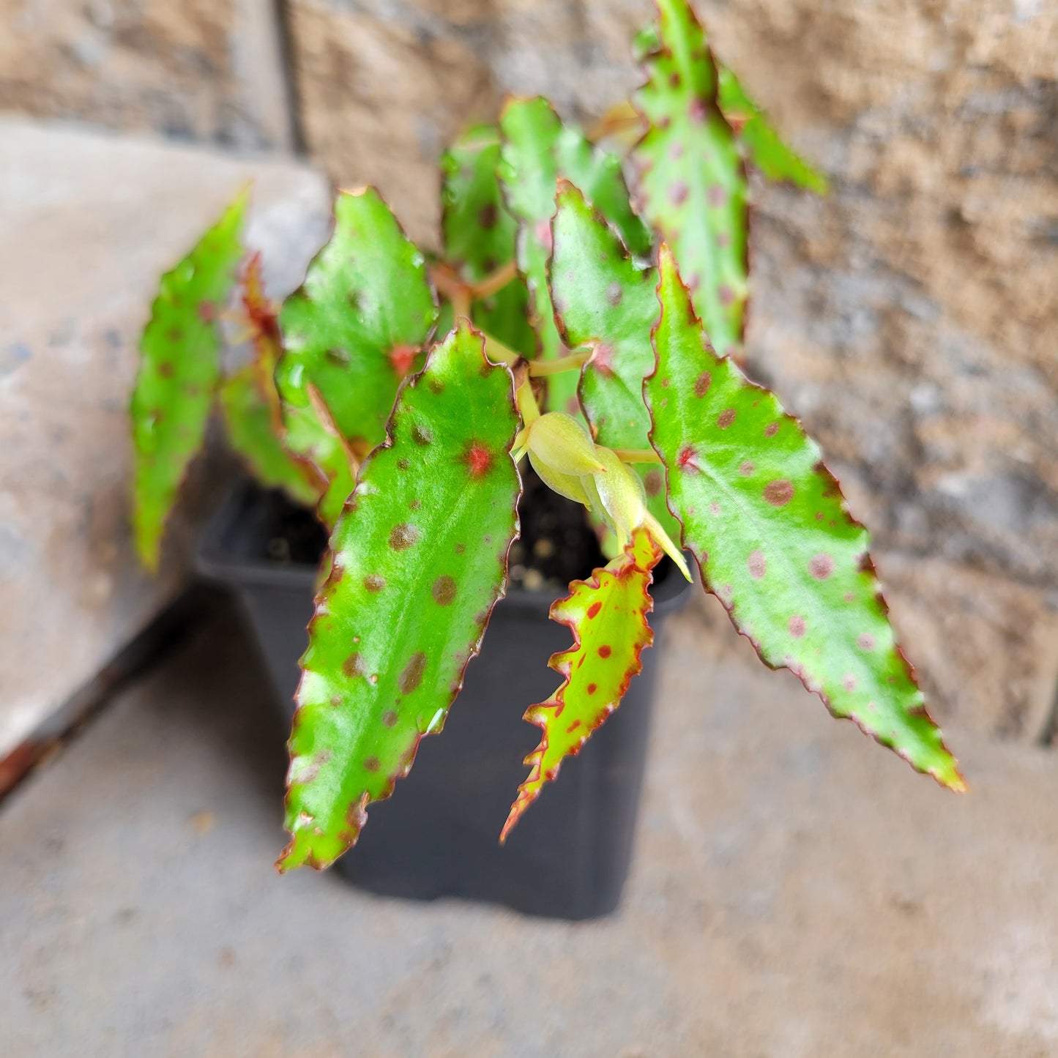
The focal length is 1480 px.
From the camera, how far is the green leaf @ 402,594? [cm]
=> 19.2
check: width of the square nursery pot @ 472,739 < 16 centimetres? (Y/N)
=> Y.
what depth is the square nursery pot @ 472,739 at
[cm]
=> 25.4
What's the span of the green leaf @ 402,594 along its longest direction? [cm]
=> 7.2
